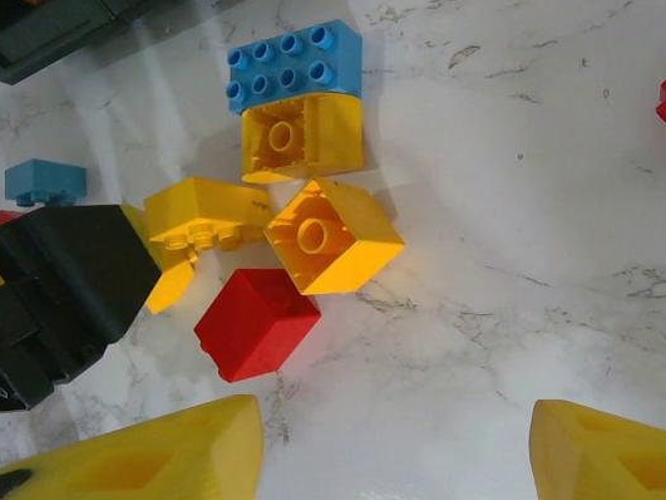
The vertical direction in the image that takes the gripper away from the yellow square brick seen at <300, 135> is down.
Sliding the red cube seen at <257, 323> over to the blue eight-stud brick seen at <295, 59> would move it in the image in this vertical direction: up.
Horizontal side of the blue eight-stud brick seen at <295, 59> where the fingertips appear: right
